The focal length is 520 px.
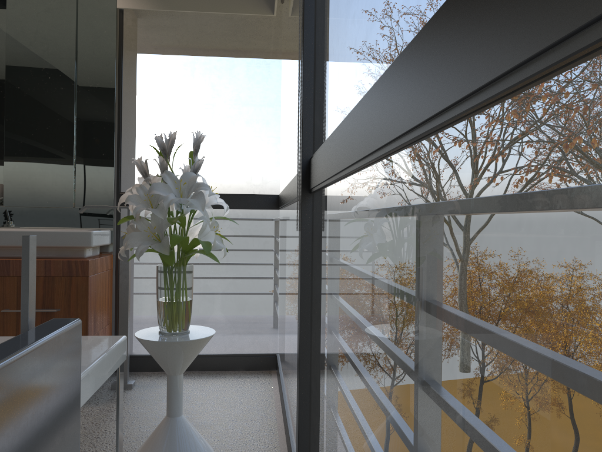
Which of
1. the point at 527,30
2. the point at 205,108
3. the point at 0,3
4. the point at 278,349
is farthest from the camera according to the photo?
the point at 205,108

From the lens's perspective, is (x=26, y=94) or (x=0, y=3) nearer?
(x=26, y=94)

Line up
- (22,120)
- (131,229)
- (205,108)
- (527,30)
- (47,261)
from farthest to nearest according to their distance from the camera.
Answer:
(205,108)
(22,120)
(47,261)
(131,229)
(527,30)

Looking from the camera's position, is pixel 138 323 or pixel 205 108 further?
pixel 138 323

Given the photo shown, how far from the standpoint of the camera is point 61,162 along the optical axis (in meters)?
3.07

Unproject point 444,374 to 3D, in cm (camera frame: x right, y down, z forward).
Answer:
(41, 44, 149)

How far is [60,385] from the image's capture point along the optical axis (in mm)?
928

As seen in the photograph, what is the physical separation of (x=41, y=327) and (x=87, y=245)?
1874 mm

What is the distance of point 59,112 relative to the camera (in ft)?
10.1

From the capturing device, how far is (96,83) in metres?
3.10

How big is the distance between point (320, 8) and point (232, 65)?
3.15 m

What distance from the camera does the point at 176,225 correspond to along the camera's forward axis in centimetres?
221

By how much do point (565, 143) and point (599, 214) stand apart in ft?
19.6

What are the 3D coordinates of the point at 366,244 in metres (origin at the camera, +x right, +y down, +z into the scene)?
(0.19, 0.07, 1.55)

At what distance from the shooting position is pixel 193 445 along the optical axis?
1969mm

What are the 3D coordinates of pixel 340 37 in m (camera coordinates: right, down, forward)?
(0.13, -0.61, 1.74)

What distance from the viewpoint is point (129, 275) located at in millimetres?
2856

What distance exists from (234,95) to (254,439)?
432 cm

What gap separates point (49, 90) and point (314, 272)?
6.27 feet

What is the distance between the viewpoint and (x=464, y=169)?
1621mm

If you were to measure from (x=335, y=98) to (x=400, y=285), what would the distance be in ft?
4.42

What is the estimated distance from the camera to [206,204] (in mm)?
2082

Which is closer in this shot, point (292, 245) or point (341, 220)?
point (341, 220)
